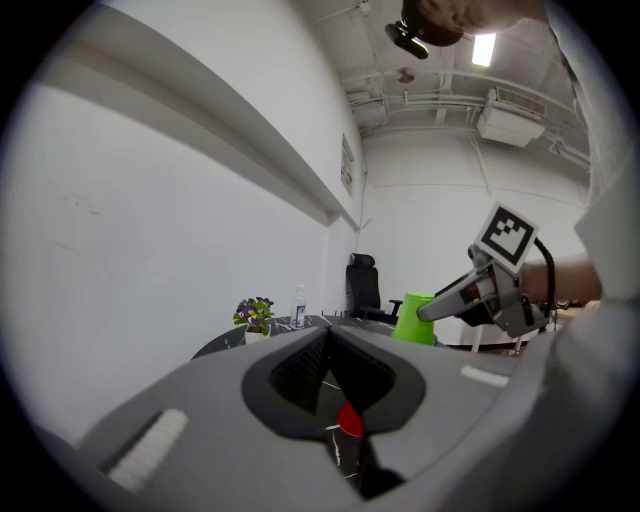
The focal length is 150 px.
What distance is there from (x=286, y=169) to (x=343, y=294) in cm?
125.9

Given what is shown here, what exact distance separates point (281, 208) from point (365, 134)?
2160mm

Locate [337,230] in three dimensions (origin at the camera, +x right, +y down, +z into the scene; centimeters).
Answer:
(14.0, -21.2, 130.8)

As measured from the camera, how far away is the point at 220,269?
48.1 centimetres

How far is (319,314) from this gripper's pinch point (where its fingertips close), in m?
1.240

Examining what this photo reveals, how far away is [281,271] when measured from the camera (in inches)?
31.52

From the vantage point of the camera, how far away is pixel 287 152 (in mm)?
594

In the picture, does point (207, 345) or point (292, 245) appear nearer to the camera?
point (207, 345)

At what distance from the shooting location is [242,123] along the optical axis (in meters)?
0.412

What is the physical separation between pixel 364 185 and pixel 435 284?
156.9 centimetres

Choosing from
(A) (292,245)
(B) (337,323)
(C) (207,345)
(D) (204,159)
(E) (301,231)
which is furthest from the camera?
(E) (301,231)

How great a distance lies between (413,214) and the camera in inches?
65.35

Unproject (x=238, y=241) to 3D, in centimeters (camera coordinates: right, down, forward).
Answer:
(-33.0, -5.1, 55.0)

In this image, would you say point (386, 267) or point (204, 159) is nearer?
point (204, 159)

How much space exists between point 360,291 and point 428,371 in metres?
1.578

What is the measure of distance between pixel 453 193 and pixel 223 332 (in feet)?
8.230

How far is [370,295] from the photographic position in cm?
160.3

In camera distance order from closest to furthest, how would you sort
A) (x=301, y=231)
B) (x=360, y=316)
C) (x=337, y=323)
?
1. (x=337, y=323)
2. (x=301, y=231)
3. (x=360, y=316)

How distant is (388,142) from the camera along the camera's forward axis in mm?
1839

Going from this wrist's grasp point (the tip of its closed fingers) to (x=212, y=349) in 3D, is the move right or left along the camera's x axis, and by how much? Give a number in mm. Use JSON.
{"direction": "left", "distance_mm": 310}

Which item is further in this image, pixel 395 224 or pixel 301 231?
pixel 395 224

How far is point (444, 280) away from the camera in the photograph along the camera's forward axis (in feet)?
4.751

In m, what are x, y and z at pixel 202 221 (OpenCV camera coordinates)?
(-0.390, -0.108, 0.411)

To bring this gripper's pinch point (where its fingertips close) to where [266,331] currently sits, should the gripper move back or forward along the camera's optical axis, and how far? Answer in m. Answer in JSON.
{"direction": "forward", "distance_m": 0.249}

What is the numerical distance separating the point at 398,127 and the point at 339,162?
1610 mm

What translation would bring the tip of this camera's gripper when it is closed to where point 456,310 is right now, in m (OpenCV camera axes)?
(0.161, 0.017, 0.034)

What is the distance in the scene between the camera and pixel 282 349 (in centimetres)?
7.3
